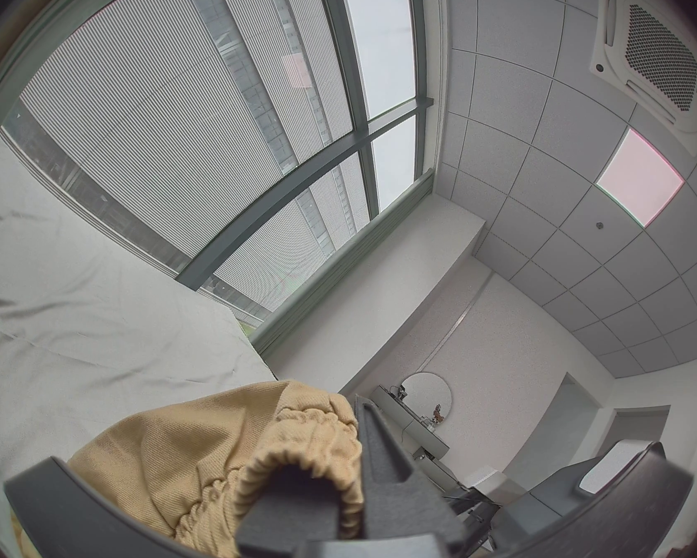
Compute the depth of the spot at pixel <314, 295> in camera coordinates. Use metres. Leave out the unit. 2.04
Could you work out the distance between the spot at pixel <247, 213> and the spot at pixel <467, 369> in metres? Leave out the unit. 2.83
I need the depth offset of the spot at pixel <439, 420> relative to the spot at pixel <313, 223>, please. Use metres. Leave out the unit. 0.40
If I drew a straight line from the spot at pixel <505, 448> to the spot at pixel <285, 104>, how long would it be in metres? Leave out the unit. 3.91
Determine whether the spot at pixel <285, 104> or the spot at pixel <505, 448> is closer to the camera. spot at pixel <285, 104>
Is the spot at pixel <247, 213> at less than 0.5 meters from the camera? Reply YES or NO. NO
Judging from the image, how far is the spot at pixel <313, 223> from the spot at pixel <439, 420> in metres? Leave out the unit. 2.54
